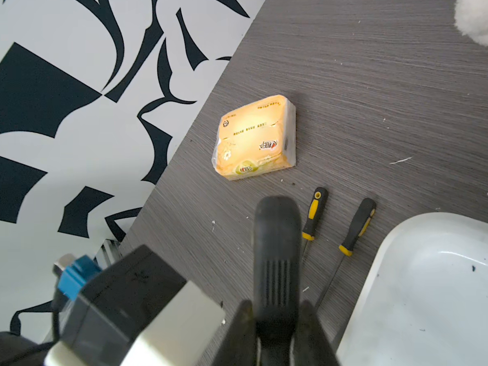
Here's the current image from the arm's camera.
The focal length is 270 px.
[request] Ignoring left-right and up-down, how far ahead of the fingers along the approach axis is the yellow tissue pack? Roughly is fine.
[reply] roughly 309 mm
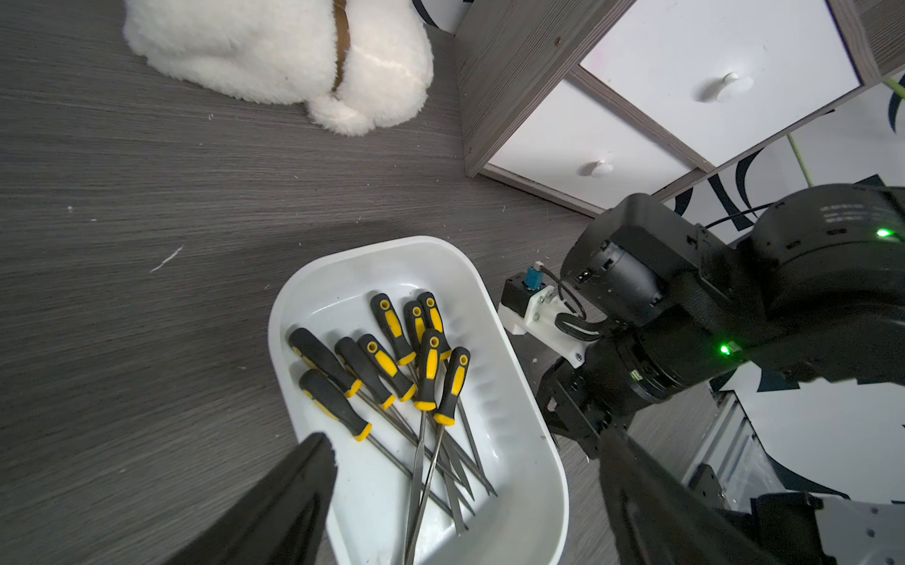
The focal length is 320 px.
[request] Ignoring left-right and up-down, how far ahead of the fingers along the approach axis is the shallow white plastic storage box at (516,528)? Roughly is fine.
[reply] roughly 75 mm
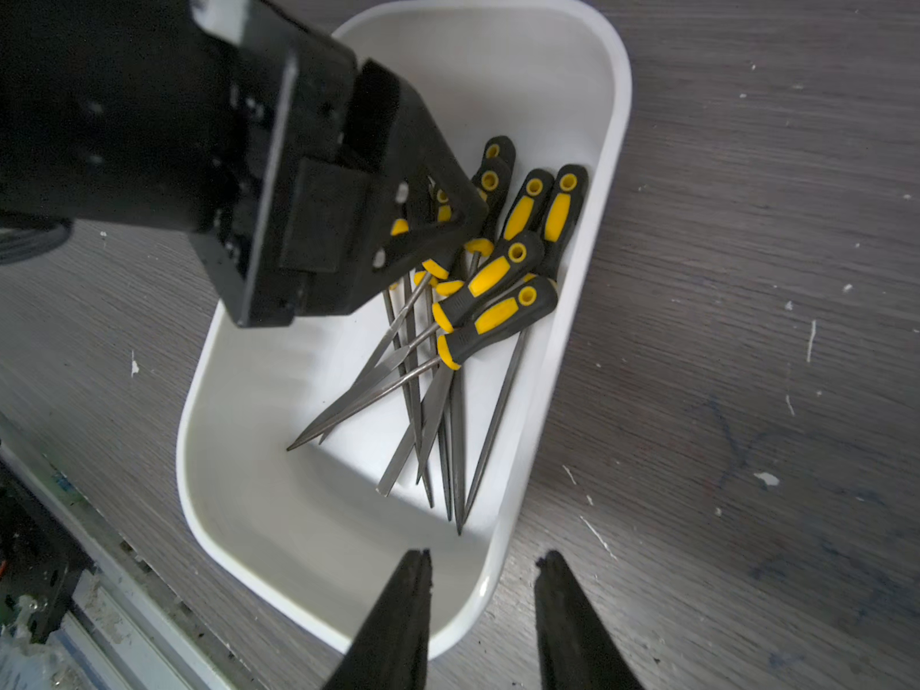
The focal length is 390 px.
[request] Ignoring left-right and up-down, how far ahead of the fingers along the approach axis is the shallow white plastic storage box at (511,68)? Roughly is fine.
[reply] roughly 151 mm
